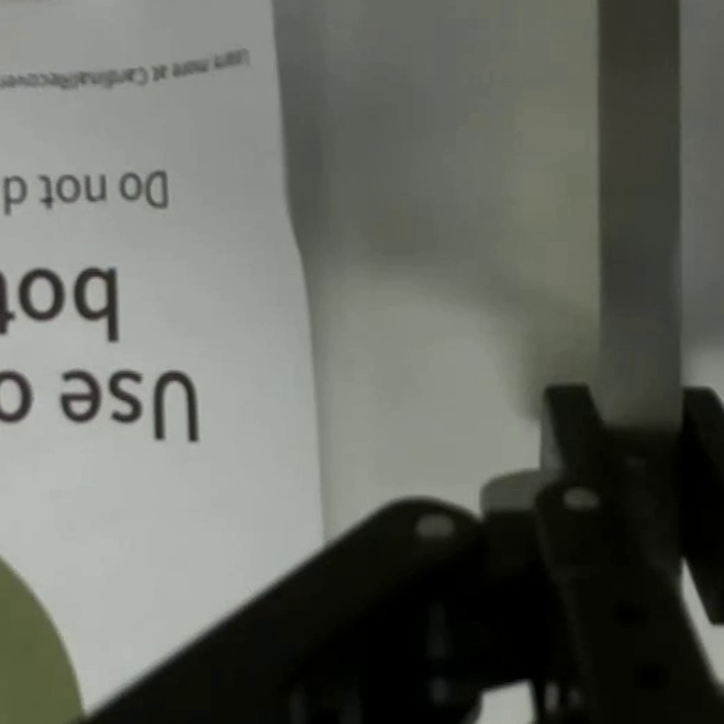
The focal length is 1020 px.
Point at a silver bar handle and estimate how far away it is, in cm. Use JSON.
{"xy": [640, 145], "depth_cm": 15.1}
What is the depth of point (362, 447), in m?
0.195
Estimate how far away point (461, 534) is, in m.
0.118
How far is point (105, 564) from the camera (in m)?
0.201
